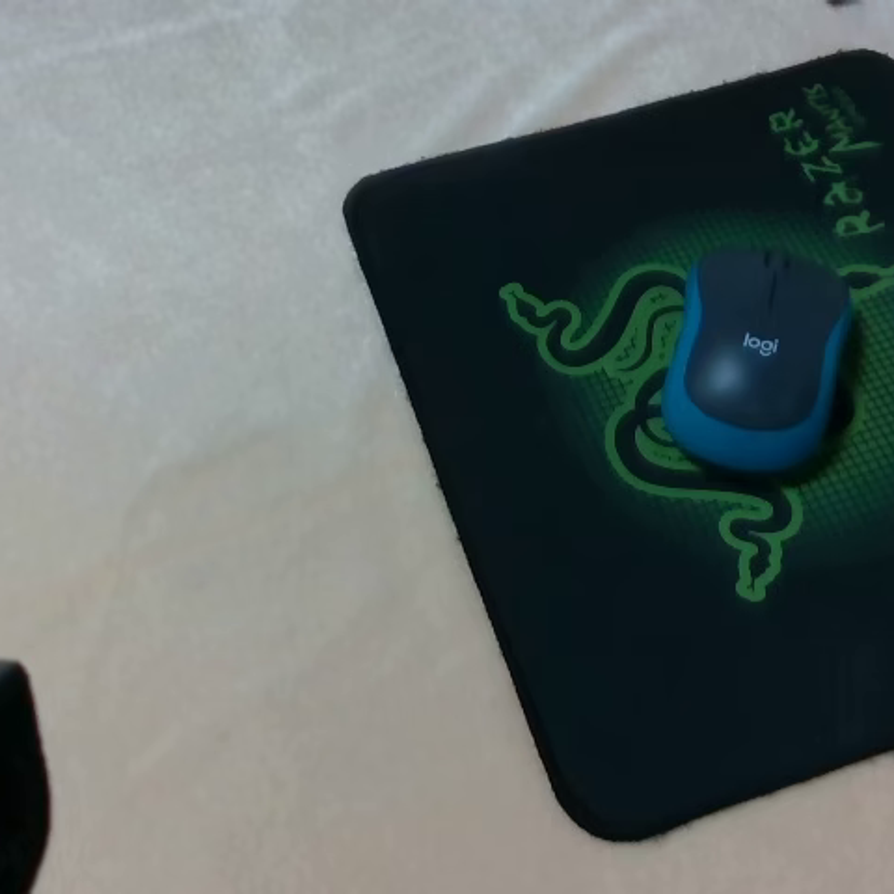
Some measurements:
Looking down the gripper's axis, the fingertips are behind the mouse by 24.9 cm.
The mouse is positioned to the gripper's right.
